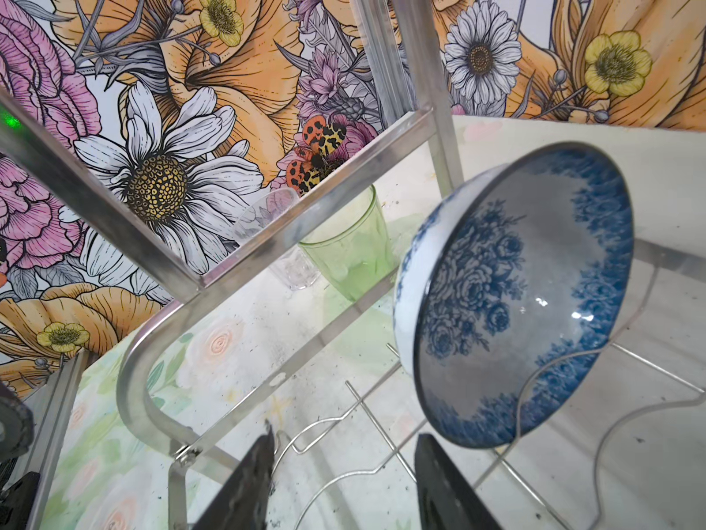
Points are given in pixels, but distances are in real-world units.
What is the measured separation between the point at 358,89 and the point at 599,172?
1.785 feet

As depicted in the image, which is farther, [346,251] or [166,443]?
[346,251]

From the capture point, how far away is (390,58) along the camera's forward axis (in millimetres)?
563

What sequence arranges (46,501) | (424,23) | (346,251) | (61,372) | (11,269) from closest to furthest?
(424,23)
(346,251)
(46,501)
(11,269)
(61,372)

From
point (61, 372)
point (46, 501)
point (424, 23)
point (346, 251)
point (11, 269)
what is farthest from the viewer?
point (61, 372)

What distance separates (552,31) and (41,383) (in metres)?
0.891

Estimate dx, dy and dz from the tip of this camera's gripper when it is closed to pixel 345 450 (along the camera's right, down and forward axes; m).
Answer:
(-0.002, 0.073, 0.121)

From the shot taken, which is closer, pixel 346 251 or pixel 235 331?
pixel 346 251

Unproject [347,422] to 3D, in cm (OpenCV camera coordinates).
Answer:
(-0.5, 11.5, 22.6)

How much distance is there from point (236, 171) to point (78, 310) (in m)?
0.342

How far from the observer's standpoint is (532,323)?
0.165m

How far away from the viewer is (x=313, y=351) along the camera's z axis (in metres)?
0.184

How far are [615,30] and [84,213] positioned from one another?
0.449m

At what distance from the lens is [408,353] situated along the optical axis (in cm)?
10.3

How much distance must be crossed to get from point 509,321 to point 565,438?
0.232 ft

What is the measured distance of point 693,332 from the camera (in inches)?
7.08

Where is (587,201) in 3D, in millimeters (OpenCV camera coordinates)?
(102, -25, 133)

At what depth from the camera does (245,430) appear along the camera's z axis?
10.21 inches

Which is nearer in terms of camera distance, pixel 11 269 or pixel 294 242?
pixel 294 242

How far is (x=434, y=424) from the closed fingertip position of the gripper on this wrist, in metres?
0.040

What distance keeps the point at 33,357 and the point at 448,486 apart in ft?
2.286

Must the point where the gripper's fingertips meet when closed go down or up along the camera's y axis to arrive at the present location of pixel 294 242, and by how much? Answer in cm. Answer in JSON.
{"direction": "up", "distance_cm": 6.6}

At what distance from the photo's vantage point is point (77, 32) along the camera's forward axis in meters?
0.375

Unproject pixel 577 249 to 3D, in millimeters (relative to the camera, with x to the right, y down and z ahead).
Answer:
(109, -6, 149)

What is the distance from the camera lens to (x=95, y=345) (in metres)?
0.513

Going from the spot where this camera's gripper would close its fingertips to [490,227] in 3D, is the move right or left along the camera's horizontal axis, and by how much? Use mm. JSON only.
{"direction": "right", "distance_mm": 74}

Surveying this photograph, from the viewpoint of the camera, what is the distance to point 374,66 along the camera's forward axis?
1.879 feet
